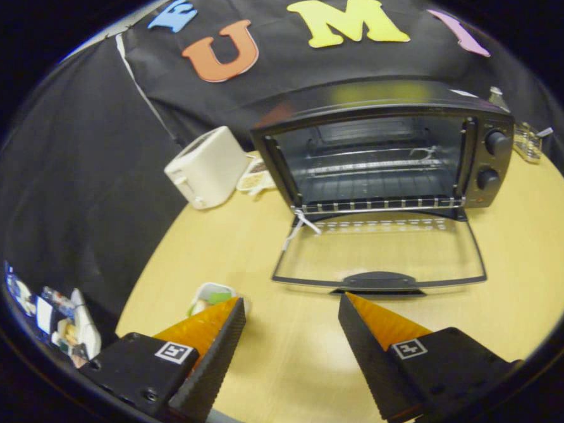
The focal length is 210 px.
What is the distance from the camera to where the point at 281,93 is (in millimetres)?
653

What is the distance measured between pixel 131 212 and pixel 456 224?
108.1 cm

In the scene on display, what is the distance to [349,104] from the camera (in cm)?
21.0

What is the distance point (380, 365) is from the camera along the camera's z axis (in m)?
0.058

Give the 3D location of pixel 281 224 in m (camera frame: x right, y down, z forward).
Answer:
(-0.002, 0.028, 0.399)

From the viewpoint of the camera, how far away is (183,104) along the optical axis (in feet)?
2.477

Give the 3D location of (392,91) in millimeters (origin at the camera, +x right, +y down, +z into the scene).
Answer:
(161, -212, 227)

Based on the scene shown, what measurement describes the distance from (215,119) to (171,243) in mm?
632

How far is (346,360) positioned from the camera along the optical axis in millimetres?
169

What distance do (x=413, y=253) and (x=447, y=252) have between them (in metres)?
0.056

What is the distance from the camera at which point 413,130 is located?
14.31 inches

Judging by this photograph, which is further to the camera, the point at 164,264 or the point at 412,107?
the point at 164,264

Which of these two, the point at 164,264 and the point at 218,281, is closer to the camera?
the point at 218,281

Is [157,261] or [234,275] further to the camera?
[157,261]

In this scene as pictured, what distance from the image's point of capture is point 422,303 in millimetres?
188

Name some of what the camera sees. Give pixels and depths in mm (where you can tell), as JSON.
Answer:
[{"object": "toaster oven", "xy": [381, 156]}, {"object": "handle", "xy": [379, 281], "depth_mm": 217}, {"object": "small dish", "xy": [253, 176], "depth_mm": 549}, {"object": "food tray", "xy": [210, 296], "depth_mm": 269}, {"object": "table", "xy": [527, 254]}]

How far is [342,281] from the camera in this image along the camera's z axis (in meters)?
0.255

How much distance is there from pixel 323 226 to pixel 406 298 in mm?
196
